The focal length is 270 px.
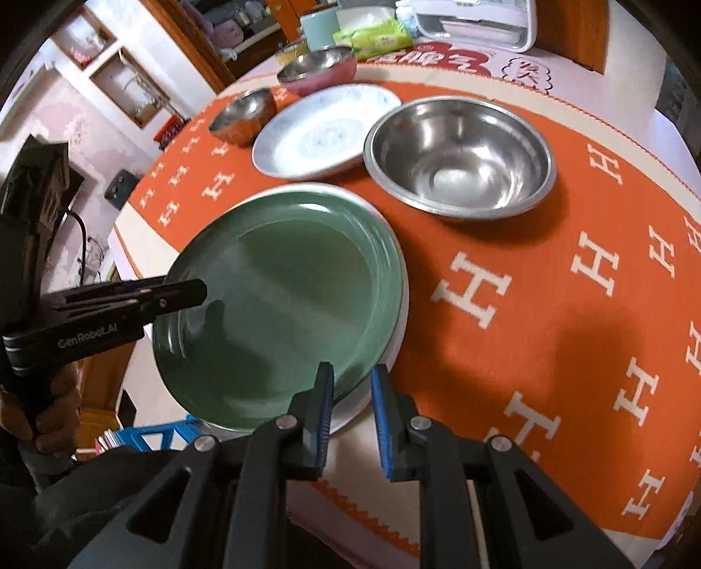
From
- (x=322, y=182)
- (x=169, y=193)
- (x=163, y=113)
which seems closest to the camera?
(x=322, y=182)

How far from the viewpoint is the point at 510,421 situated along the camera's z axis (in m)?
0.141

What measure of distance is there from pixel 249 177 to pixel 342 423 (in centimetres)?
30.1

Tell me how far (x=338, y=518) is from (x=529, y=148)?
1.070 ft

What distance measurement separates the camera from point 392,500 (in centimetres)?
14.4

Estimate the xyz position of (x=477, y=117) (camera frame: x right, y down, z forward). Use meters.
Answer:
(0.115, -0.169, 0.184)

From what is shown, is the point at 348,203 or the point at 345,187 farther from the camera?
the point at 345,187

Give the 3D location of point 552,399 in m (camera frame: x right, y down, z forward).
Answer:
(0.136, 0.067, 0.135)

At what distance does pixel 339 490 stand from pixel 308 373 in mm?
95

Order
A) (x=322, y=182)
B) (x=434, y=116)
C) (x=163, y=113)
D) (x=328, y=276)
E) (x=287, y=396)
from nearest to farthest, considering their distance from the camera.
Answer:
(x=287, y=396) → (x=328, y=276) → (x=434, y=116) → (x=322, y=182) → (x=163, y=113)

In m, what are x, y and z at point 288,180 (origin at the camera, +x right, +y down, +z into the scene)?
(-0.070, -0.132, 0.269)

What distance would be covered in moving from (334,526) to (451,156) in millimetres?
330

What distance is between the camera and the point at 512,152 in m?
0.177

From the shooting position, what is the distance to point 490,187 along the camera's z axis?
0.645ft

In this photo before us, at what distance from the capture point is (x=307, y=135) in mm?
286

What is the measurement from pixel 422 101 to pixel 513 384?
247 millimetres

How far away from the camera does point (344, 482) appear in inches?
6.21

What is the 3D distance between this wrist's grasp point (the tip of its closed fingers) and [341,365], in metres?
0.016

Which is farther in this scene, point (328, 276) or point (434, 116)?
point (434, 116)

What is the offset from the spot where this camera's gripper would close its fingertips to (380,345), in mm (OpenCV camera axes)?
(13, -14, 4)

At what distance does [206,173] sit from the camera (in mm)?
348

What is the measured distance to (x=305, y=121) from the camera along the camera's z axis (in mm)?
294

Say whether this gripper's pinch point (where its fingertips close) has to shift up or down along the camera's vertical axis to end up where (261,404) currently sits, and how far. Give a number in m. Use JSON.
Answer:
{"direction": "down", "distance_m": 0.028}

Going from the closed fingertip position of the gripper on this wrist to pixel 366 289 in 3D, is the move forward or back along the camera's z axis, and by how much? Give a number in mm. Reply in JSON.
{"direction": "forward", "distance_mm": 30}

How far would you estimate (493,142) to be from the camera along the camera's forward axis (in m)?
0.188

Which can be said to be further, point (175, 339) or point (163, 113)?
point (163, 113)

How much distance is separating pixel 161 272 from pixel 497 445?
1.297 ft
